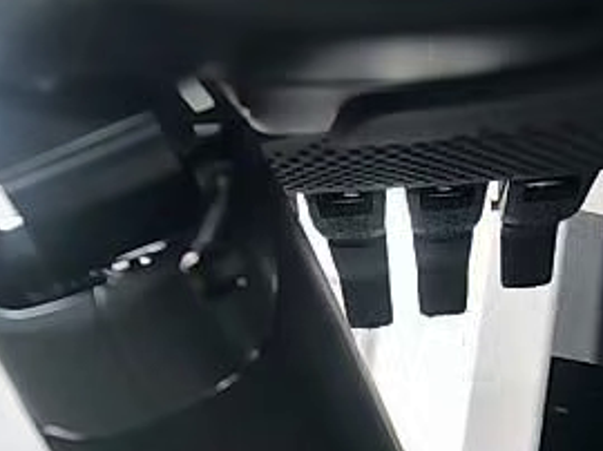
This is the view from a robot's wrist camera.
<question>Is the spot at pixel x=313, y=387 nearer the camera than the spot at pixel x=467, y=432, or is it the reverse?
[A] the spot at pixel x=467, y=432
[B] the spot at pixel x=313, y=387</question>
<answer>[B] the spot at pixel x=313, y=387</answer>
<question>Is the spot at pixel x=523, y=161 nearer the camera than the spot at pixel x=483, y=329, or is it the reverse?
[A] the spot at pixel x=483, y=329
[B] the spot at pixel x=523, y=161</question>
<answer>[B] the spot at pixel x=523, y=161</answer>
<question>Is the spot at pixel x=150, y=222 nearer the camera than the spot at pixel x=592, y=360, or is it the reverse?
[A] the spot at pixel x=592, y=360
[B] the spot at pixel x=150, y=222</question>
<answer>[B] the spot at pixel x=150, y=222</answer>
<question>Tell me the distance from the viewpoint to the spot at pixel x=552, y=380.
[A] 34.1cm
[B] 18.1cm
[C] 64.3cm</question>
<answer>[A] 34.1cm</answer>
<question>how far is the spot at pixel x=523, y=161 from the spot at pixel x=313, y=387 in real life
[A] 2.1cm
[B] 4.1cm
[C] 1.0cm
[D] 8.1cm</question>
<answer>[B] 4.1cm</answer>
<question>Judging from the image, how far is the spot at pixel x=483, y=329 from the spot at pixel x=467, y=432?
[A] 3.0cm
[B] 5.0cm
[C] 8.3cm
[D] 13.6cm</question>
<answer>[B] 5.0cm</answer>
<question>What's the straight distance from the spot at pixel x=552, y=380 over to the spot at pixel x=150, y=222?
[A] 32.9cm
[B] 23.0cm
[C] 47.0cm</question>
<answer>[A] 32.9cm</answer>
